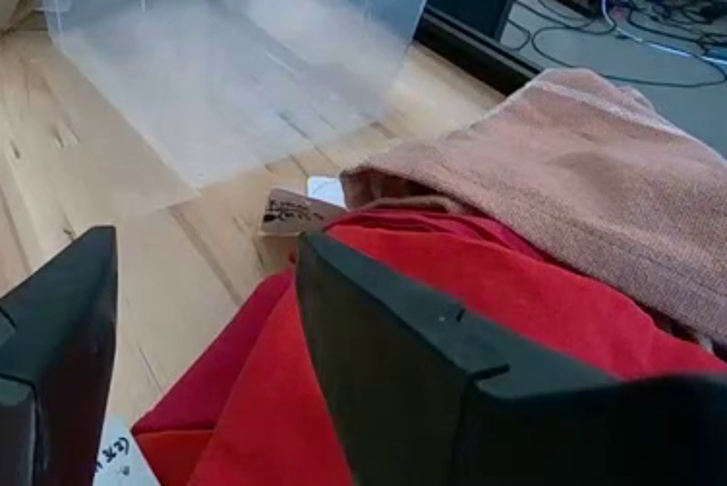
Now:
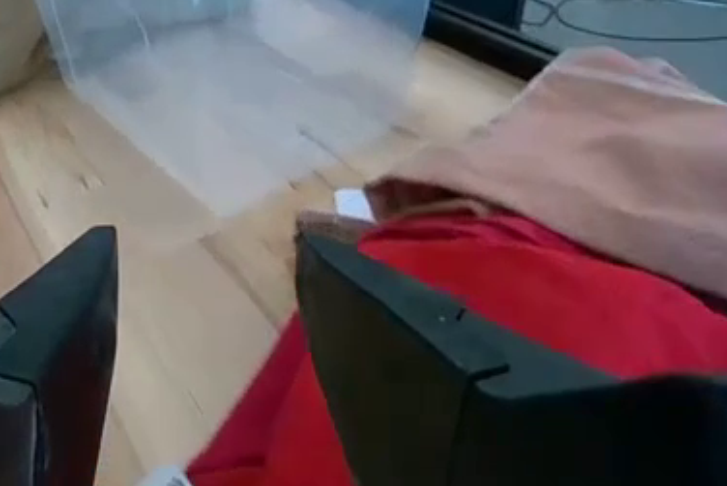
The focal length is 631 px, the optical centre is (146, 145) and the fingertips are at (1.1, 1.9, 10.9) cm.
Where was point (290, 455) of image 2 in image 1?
[243, 424]
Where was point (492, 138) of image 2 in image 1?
[469, 142]
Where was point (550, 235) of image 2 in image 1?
[516, 238]
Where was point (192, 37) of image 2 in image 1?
[186, 8]
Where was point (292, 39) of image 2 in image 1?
[284, 25]
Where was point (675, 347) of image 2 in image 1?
[623, 354]
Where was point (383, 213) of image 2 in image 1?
[356, 201]
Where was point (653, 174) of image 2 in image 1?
[621, 194]
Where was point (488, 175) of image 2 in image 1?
[463, 175]
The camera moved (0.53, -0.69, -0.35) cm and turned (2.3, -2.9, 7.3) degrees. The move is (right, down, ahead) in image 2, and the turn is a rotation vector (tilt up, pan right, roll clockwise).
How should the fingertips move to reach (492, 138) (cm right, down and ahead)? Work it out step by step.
Match in image 1: (469, 142)
Lens distortion: small
Without the rotation = (469, 142) rotated by (-2.3, 2.9, -7.3) degrees = (509, 123)
Shift in x = 509 - 492 = 17 px
Pixels from centre = 509 - 146 = 363 px
Depth = (focal length * move right - pixels from centre * move ahead) / shift = (631 * 0.53 - 363 * (-0.35)) / 17 = (334.43 - (-127.05)) / 17 = 461.48 / 17 = 27.1 cm
Right of the camera = (x - centre x) * depth / focal length = (492 - 146) * 27.1 / 631 = 14.9 cm
Down from the camera = (y - centre y) * depth / focal length = (138 - 145) * 27.1 / 631 = -0.3 cm
Offset = (right, down, depth) - fingertips = (14.9, -0.3, 27.1) - (1.1, 1.9, 10.9) = (13.8, -2.2, 16.2) cm
Between the fingers? no
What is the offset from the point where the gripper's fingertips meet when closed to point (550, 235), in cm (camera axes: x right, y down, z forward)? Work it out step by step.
Match in image 1: (516, 238)
Lens distortion: small
Without the rotation = (516, 238) rotated by (-2.3, 2.9, -7.3) degrees = (573, 216)
Shift in x = 573 - 550 = 23 px
Pixels from centre = 573 - 146 = 427 px
Depth = (focal length * move right - pixels from centre * move ahead) / shift = (631 * 0.53 - 427 * (-0.35)) / 23 = (334.43 - (-149.45)) / 23 = 483.88 / 23 = 21.0 cm
Right of the camera ~ 13.6 cm
Down from the camera ~ 3.0 cm
Offset = (right, down, depth) - fingertips = (13.6, 3.0, 21.0) - (1.1, 1.9, 10.9) = (12.5, 1.1, 10.1) cm
Between the fingers? no
